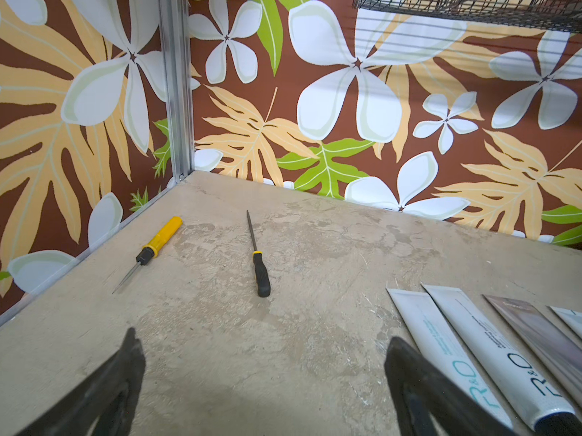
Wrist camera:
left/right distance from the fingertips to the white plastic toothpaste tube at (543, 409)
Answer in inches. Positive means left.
-8.1
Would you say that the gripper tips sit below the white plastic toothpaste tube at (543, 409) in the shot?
no
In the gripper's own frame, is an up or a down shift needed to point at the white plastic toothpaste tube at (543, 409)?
down
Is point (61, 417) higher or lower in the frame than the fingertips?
lower
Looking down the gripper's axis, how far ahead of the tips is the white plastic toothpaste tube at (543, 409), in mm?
39
